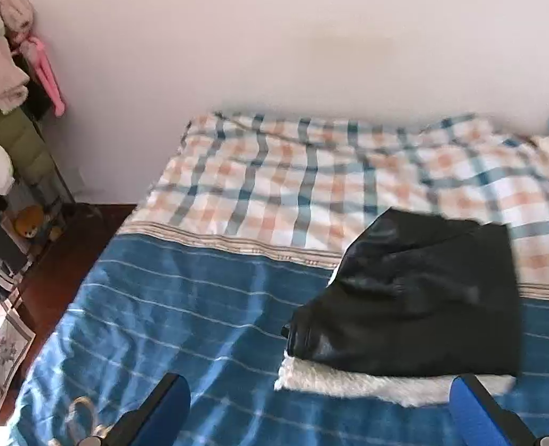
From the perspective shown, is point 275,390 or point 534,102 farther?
point 534,102

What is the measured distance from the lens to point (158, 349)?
1.551ft

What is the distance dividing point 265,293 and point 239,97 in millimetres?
706

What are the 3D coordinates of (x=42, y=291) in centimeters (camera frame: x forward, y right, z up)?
(121.4, -109.2, -25.5)

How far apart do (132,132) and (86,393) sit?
1.024 metres

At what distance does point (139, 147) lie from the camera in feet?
4.028

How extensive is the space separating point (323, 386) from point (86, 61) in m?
1.352

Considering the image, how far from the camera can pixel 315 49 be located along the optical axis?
82.4 centimetres

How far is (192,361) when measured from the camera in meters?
0.451

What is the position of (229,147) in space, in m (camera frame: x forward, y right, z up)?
(0.842, -0.120, 0.200)

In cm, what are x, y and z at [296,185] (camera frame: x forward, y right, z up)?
(70.7, 4.6, 8.1)

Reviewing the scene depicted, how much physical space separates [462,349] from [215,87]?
0.981m

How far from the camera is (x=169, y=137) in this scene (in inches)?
45.62

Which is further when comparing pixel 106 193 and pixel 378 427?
pixel 106 193

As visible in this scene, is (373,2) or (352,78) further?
(352,78)

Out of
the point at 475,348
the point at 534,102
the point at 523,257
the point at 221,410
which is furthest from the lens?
the point at 534,102

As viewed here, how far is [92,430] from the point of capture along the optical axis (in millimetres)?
379

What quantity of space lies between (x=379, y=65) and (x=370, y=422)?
0.845 m

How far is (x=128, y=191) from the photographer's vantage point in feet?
4.613

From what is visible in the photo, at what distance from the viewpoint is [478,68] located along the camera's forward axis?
27.37 inches

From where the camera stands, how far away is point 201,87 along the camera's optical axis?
3.274 ft

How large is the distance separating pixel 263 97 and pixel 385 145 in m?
0.410

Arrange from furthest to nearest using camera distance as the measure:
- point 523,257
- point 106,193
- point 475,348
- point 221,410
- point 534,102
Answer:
point 106,193
point 534,102
point 523,257
point 221,410
point 475,348
